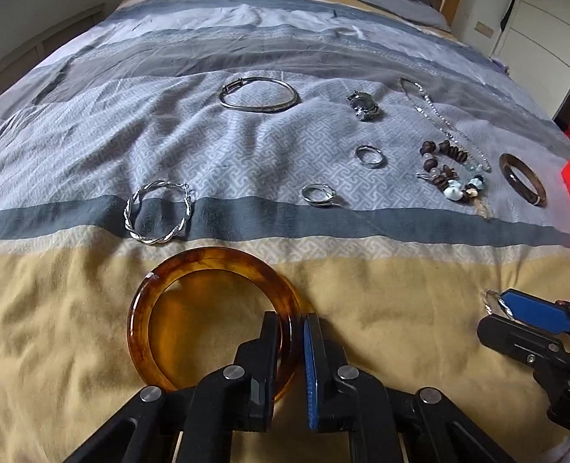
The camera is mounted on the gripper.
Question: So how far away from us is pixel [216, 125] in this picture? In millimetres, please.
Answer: 180mm

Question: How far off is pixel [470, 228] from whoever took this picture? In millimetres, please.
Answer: 151mm

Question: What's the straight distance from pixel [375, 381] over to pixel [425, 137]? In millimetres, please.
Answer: 217mm

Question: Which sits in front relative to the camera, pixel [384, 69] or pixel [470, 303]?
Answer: pixel [470, 303]

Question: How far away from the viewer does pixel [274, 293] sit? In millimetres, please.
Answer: 112mm

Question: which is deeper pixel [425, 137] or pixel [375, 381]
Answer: pixel [425, 137]

